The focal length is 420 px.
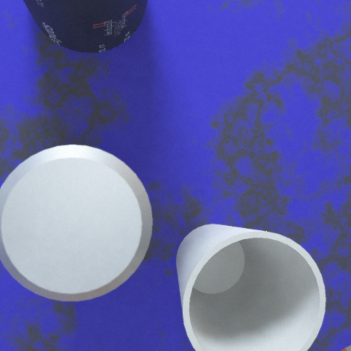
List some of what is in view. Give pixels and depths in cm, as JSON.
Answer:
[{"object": "cup", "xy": [248, 290], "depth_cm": 26.6}, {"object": "can", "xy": [71, 223], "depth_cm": 13.6}]

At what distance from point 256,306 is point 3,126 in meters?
0.190

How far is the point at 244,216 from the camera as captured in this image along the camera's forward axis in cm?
28.5

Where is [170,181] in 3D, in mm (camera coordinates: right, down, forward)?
(-3, 4, 276)

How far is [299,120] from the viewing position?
28.8cm

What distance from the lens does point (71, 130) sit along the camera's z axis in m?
0.265

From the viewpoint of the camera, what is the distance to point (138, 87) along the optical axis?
0.270m

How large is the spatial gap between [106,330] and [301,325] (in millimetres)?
128

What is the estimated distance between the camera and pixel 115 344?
0.275 metres

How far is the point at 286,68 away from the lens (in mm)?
285

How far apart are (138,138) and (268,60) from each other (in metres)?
0.103

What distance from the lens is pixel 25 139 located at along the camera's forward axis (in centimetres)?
26.1

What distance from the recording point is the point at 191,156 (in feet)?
0.910

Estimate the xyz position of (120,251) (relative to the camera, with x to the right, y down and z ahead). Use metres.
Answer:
(-0.018, 0.025, 0.139)
